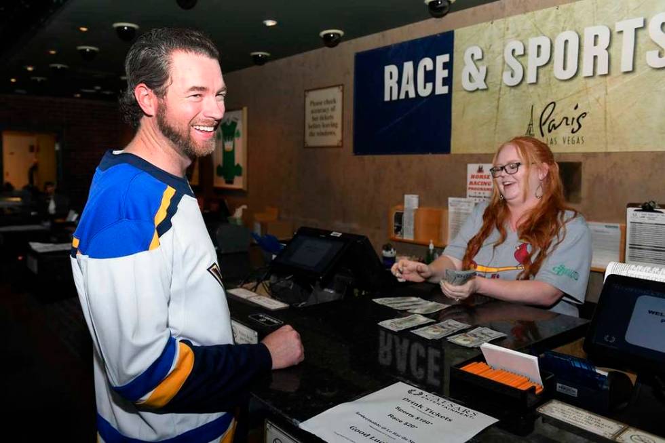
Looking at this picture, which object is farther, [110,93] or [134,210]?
[110,93]

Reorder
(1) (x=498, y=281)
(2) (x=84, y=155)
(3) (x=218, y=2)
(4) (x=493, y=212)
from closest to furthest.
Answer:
1. (1) (x=498, y=281)
2. (4) (x=493, y=212)
3. (3) (x=218, y=2)
4. (2) (x=84, y=155)

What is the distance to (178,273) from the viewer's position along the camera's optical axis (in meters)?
1.08

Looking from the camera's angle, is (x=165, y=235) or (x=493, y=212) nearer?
(x=165, y=235)

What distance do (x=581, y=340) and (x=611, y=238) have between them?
1.42 m

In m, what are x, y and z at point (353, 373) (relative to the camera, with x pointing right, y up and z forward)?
(0.05, -0.37, 1.25)

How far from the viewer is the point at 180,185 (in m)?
1.16

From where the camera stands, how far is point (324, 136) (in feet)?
15.9

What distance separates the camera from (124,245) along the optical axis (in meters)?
0.99

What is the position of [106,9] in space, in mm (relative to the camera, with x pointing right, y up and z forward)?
(-1636, 1540, 3680)

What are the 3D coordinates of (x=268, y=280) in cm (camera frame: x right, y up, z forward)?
(-28, -26, 221)

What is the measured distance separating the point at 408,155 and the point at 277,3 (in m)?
1.49

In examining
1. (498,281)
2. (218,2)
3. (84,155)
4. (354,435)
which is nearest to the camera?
(354,435)

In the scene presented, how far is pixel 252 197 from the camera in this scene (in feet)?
19.7

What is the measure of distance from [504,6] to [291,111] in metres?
2.52

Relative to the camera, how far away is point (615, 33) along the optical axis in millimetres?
2775

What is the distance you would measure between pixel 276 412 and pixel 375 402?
213 mm

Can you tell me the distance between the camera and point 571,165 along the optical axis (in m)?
3.04

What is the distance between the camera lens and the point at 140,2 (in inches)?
139

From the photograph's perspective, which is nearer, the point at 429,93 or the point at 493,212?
the point at 493,212

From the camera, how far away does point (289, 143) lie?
536 cm

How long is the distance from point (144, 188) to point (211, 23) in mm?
3325

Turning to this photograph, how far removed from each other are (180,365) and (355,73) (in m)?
3.80
